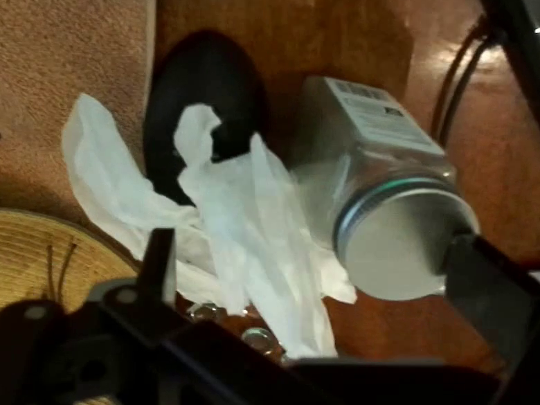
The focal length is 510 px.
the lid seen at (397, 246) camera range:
6.4 inches
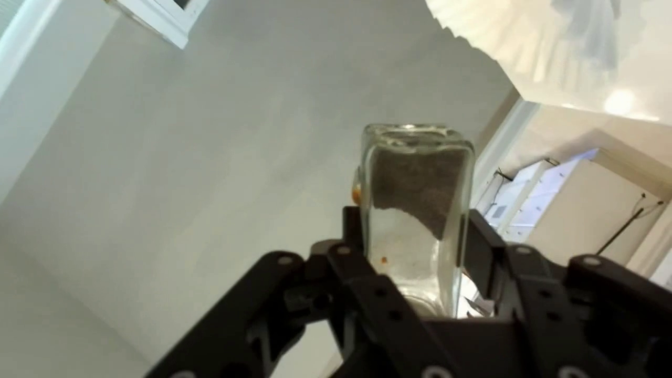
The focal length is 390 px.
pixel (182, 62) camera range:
79.4 inches
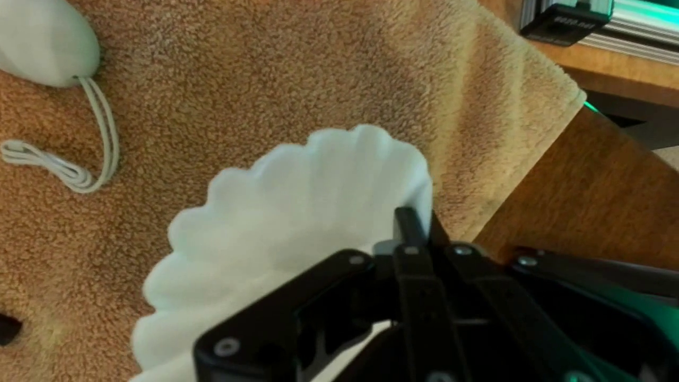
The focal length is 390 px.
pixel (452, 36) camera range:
8.1 inches
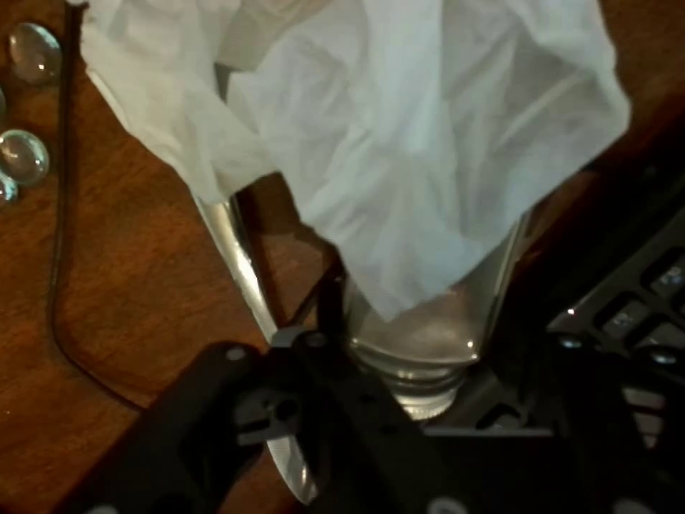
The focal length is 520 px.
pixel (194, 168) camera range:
5.3 inches
